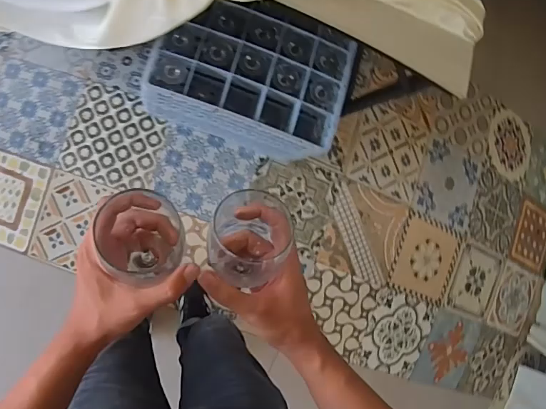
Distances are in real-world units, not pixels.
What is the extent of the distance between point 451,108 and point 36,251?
164.9 centimetres

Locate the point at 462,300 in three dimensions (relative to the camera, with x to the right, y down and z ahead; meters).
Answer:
(0.820, 0.377, 1.699)

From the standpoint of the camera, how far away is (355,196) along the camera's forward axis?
153.1 cm

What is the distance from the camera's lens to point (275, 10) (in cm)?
108.1

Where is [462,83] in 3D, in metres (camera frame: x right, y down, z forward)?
(0.387, -0.233, 0.792)

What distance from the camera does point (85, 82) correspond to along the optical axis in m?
1.266

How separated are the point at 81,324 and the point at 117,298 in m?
0.047

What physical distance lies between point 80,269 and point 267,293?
0.591 feet

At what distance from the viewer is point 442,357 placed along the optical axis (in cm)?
166.3

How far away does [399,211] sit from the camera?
5.189ft

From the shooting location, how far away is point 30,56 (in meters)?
1.208

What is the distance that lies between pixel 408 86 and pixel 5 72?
120.2 centimetres

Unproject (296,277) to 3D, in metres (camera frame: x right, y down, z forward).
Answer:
(0.025, 0.073, 0.443)

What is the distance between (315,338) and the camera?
437 millimetres

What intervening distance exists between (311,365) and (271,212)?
160mm

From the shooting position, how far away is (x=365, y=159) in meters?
1.534

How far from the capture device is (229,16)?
1.066 m
